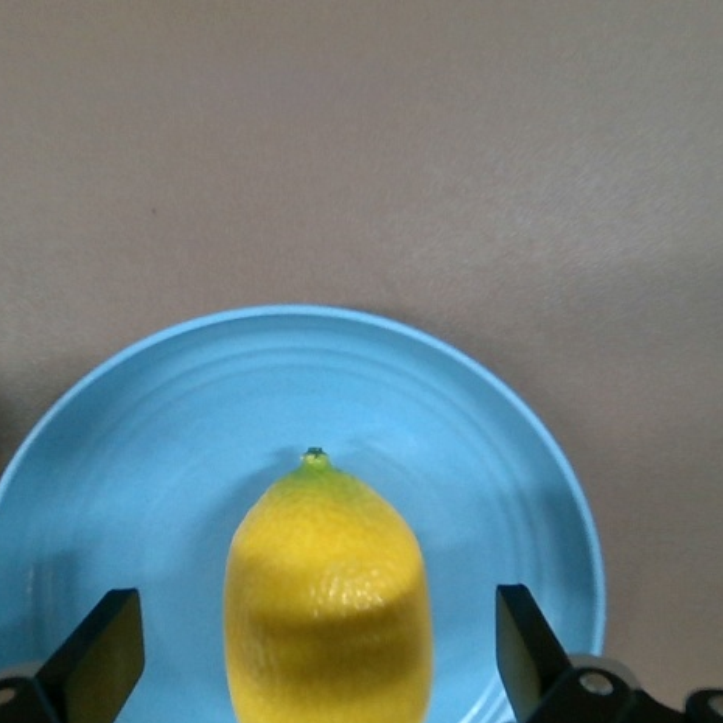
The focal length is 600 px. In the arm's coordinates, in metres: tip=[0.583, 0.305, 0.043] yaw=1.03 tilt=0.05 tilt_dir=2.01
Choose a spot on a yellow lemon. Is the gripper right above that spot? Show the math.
Yellow lemon: at (325, 600)
Where the gripper would land: (320, 594)
Error right in the picture ≈ 0.002 m
Error up in the picture ≈ 0.007 m
Picture right, in the arm's axes = (cos(yaw), sin(yaw)) = (cos(1.03), sin(1.03)) = (0.515, 0.857)
Picture up, in the arm's axes = (-sin(yaw), cos(yaw)) = (-0.857, 0.515)
Move = error right × picture right + error up × picture up = 0.002 × (0.515, 0.857) + 0.007 × (-0.857, 0.515) = (-0.005, 0.005) m
Goal = tip + move = (0.583, 0.305) + (-0.005, 0.005) = (0.578, 0.310) m
Length of the move = √((-0.005)² + 0.005²) = 0.007 m
Lined up (within 0.02 m)? 0.007 < 0.02, so yes
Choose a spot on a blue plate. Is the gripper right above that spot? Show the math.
Blue plate: at (92, 482)
Where the gripper would land: (320, 594)
Error right in the picture ≈ -0.071 m
Error up in the picture ≈ 0.026 m
Picture right, in the arm's axes = (cos(yaw), sin(yaw)) = (cos(1.03), sin(1.03)) = (0.515, 0.857)
Picture up, in the arm's axes = (-sin(yaw), cos(yaw)) = (-0.857, 0.515)
Move = error right × picture right + error up × picture up = -0.071 × (0.515, 0.857) + 0.026 × (-0.857, 0.515) = (-0.059, -0.047) m
Goal = tip + move = (0.583, 0.305) + (-0.059, -0.047) = (0.524, 0.258) m
Length of the move = √((-0.059)² + (-0.047)²) = 0.075 m
Lined up (within 0.02 m)? 0.075 ≥ 0.02, so no
